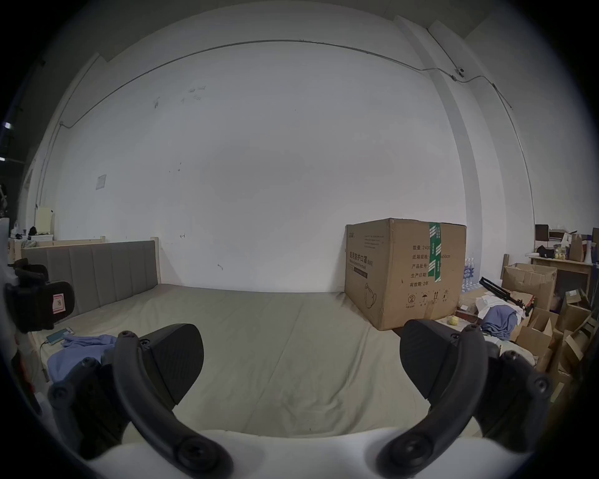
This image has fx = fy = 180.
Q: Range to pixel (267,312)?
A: About 34.7 in.
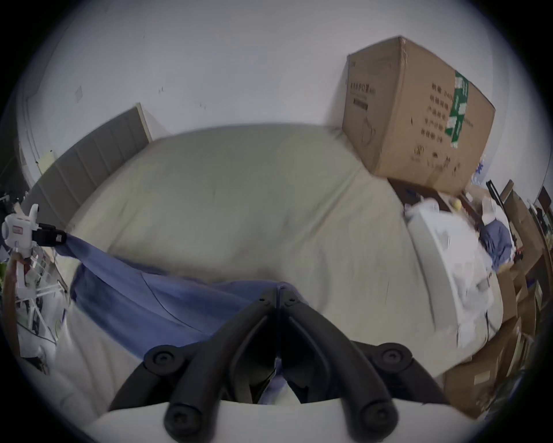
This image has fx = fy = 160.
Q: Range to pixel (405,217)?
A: About 14.2 in.
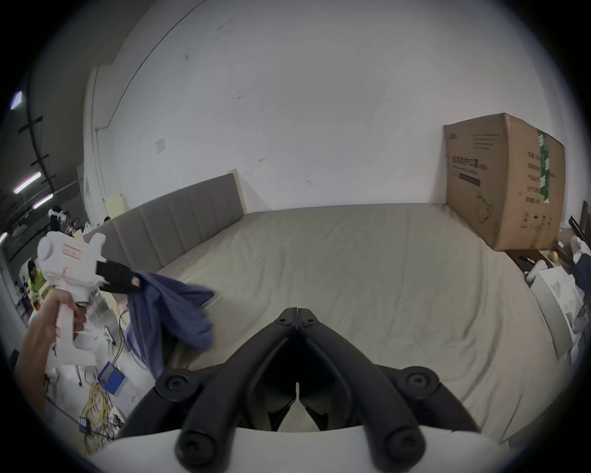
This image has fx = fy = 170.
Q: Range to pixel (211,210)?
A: About 42.8 in.
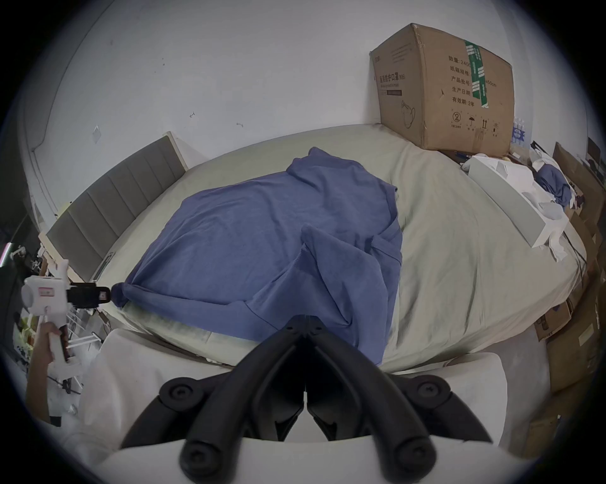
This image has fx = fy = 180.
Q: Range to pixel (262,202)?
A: About 16.4 in.
